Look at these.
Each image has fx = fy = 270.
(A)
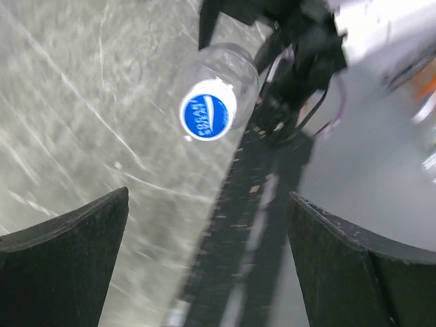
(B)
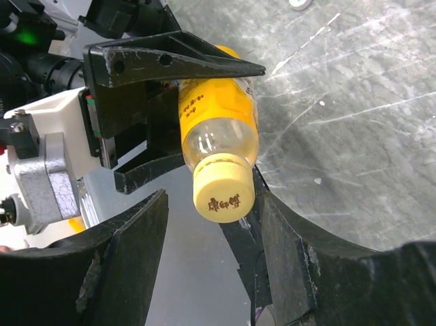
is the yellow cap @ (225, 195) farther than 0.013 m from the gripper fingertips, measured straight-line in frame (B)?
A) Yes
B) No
A) Yes
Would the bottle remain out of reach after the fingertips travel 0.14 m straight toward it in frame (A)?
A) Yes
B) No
B) No
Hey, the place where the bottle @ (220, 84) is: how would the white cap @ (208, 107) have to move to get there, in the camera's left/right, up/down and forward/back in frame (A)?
Right 0.007 m, up 0.013 m and forward 0.003 m
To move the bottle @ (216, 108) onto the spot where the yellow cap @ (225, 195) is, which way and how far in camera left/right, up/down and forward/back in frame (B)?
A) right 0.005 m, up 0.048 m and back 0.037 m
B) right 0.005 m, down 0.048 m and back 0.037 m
B) right 0.005 m, down 0.048 m and back 0.037 m
